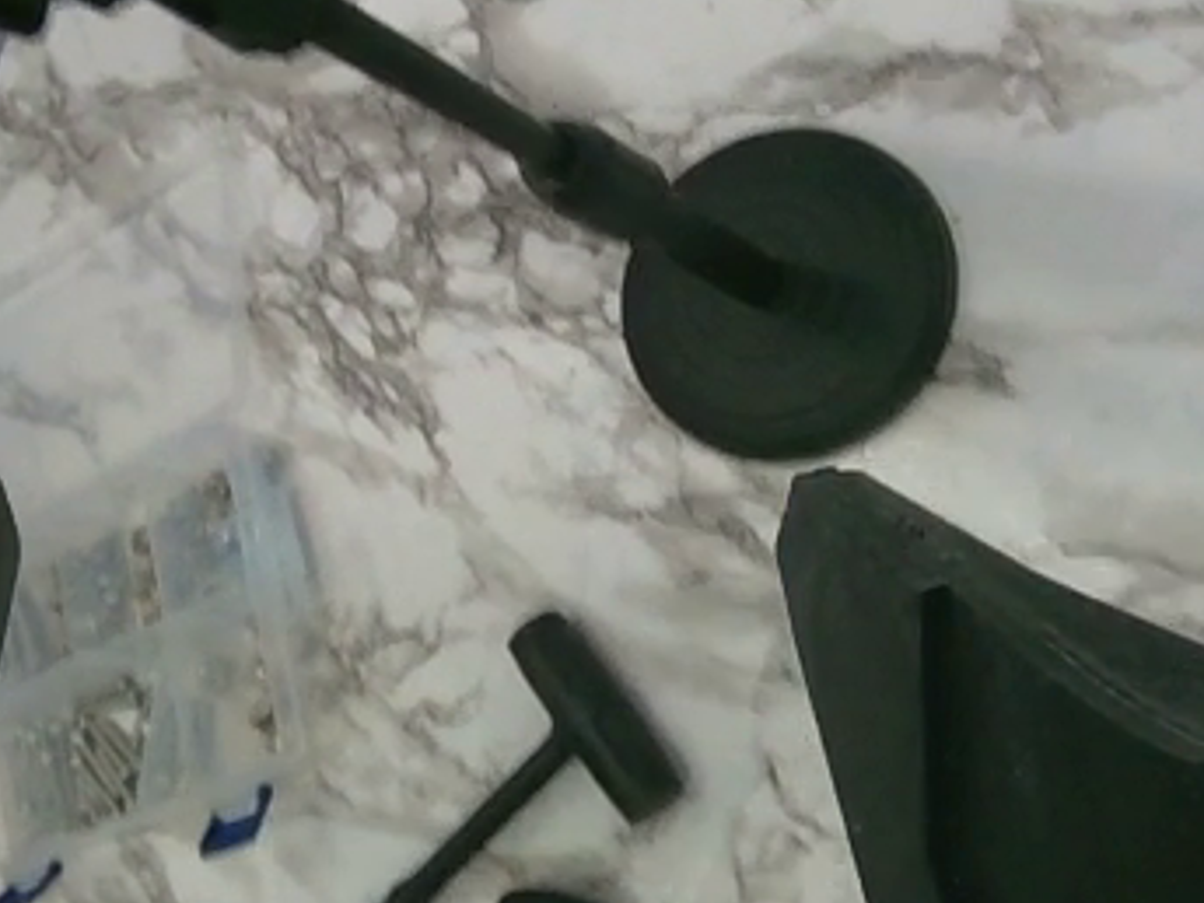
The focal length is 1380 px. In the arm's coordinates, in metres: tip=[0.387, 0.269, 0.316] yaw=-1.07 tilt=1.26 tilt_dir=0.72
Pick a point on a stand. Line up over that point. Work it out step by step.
Stand: at (785, 309)
Spot straight below the gripper: (1031, 667)
Error right in the image ≈ -0.055 m
Error up in the image ≈ 0.111 m
Image right, in the arm's axes = (cos(yaw), sin(yaw)) = (cos(-1.07), sin(-1.07)) = (0.480, -0.877)
Image up, in the arm's axes = (-sin(yaw), cos(yaw)) = (0.877, 0.480)
Move = error right · image right + error up · image up = -0.055 · (0.480, -0.877) + 0.111 · (0.877, 0.480) = (0.071, 0.102) m
New position = tip + move = (0.387, 0.269) + (0.071, 0.102) = (0.458, 0.371) m
Distance to move = √(0.071² + 0.102²) = 0.124 m
Lined up already (within 0.02 m)? 0.124 ≥ 0.02, so no
